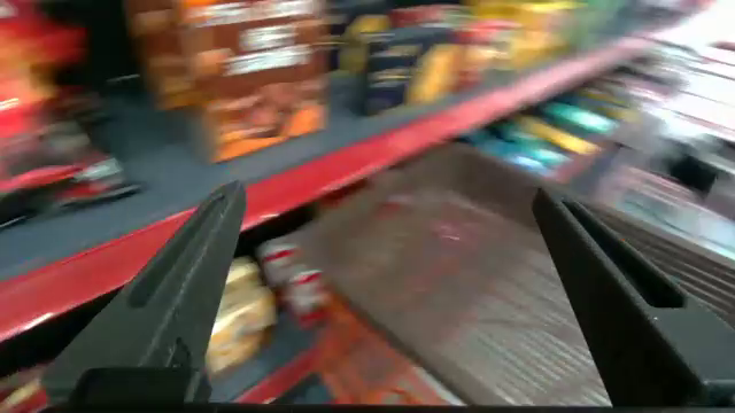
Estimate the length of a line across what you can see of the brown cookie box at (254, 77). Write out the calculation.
Actual size ≈ 15.3 cm
Edges: (195, 81), (324, 74)
Size in pixels = √((324 - 195)² + (81 - 74)²) = 129 px
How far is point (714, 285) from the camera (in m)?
0.418
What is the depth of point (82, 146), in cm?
33.4
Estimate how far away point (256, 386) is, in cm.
66.7
